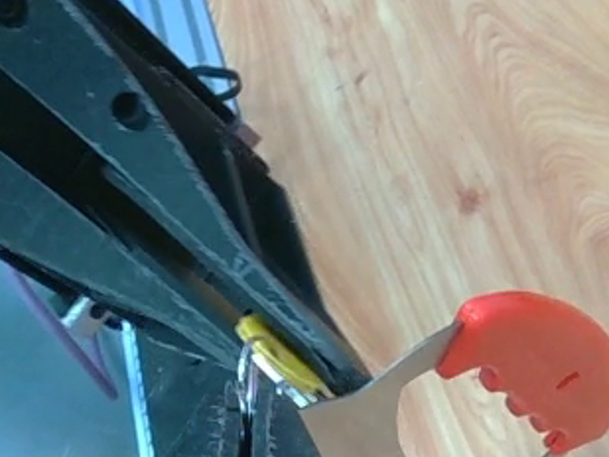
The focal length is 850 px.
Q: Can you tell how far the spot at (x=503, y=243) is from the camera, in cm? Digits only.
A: 44.7
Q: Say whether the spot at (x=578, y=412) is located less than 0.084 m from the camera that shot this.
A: no
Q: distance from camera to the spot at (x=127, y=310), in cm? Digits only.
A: 19.8
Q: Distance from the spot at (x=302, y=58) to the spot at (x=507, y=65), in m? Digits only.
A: 0.158
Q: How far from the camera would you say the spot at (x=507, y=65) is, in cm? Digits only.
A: 49.6
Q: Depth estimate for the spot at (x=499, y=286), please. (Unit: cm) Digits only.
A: 43.6
